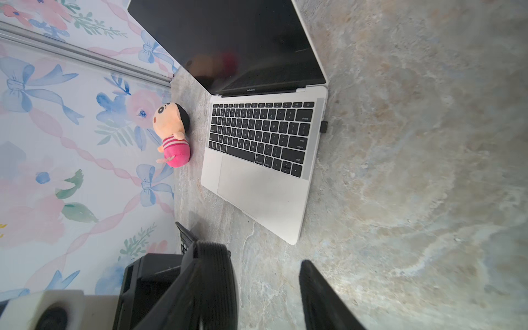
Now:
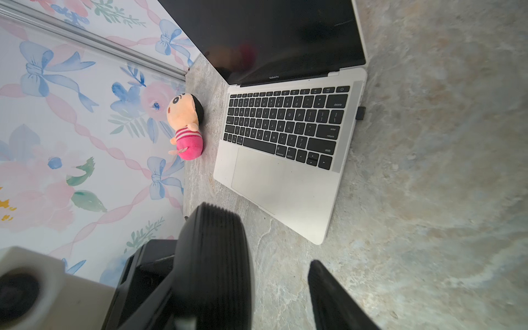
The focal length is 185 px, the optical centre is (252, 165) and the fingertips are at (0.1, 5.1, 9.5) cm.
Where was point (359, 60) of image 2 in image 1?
[321, 78]
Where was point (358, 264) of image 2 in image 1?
[326, 260]
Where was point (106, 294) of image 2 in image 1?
[112, 303]
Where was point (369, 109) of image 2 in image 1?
[331, 123]
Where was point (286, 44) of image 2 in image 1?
[264, 54]
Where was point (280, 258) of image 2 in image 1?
[263, 258]
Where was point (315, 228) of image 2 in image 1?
[290, 230]
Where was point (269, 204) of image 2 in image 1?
[251, 209]
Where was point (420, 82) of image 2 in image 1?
[370, 100]
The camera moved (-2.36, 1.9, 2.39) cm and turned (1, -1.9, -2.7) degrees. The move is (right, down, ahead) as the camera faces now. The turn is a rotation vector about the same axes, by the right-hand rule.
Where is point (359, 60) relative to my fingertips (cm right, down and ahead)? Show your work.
Same point in image 1: (321, 78)
Lens distortion: small
With the camera's turn undone = (321, 78) rotated by (-1, 1.9, 2.7) degrees = (331, 84)
Disparity in x = 331 - 359 = -28 px
Pixels from centre = 331 - 252 = 79 px
Depth = (focal length * move right - pixels from centre * move ahead) / disparity = (185 * (-2.36) - 79 * 2.39) / (-28) = (-436.6 - 188.81) / (-28) = -625.41 / (-28) = 22.3 cm
Right of the camera ≈ 13.0 cm
Down from the camera ≈ -11.8 cm
Offset = (right, down, depth) - fingertips = (13.0, -11.8, 22.3) - (0.1, 5.1, 9.5) = (12.9, -16.9, 12.8) cm
Between the fingers? no
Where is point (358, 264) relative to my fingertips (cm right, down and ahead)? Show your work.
Same point in image 1: (326, 260)
Lens distortion: small
With the camera's turn undone = (326, 260) rotated by (-1, 1.9, 2.7) degrees = (329, 269)
Disparity in x = 329 - 358 = -29 px
Pixels from centre = 329 - 252 = 77 px
Depth = (focal length * move right - pixels from centre * move ahead) / disparity = (185 * (-2.36) - 77 * 2.39) / (-29) = (-436.6 - 184.03) / (-29) = -620.63 / (-29) = 21.4 cm
Right of the camera ≈ 12.3 cm
Down from the camera ≈ 10.8 cm
Offset = (right, down, depth) - fingertips = (12.3, 10.8, 21.4) - (0.1, 5.1, 9.5) = (12.2, 5.7, 11.9) cm
Between the fingers? no
